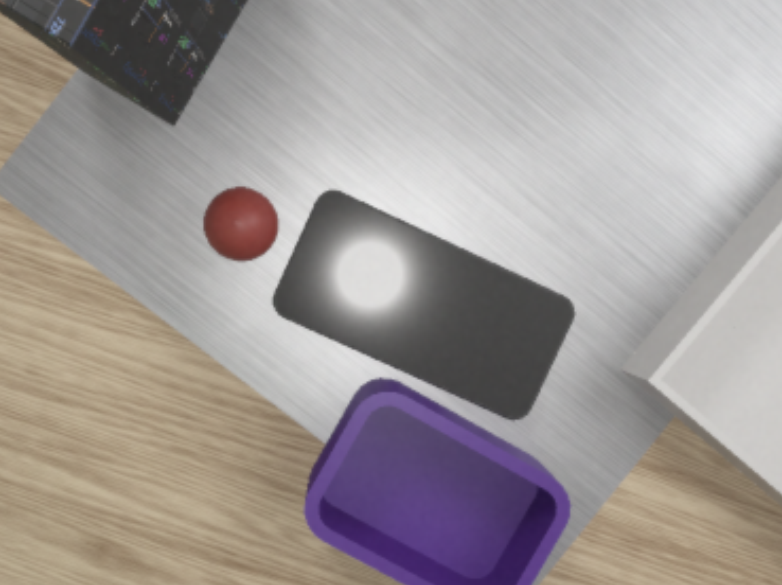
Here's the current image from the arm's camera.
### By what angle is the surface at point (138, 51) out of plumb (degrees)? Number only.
0

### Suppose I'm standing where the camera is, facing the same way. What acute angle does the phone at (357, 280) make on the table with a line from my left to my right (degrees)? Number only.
25

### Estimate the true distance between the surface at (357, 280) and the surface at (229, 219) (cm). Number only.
7.4

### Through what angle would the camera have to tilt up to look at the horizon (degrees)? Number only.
86

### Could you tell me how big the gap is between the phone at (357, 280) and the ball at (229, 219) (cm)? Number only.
1.2

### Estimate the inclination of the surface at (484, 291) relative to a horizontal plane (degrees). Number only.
0

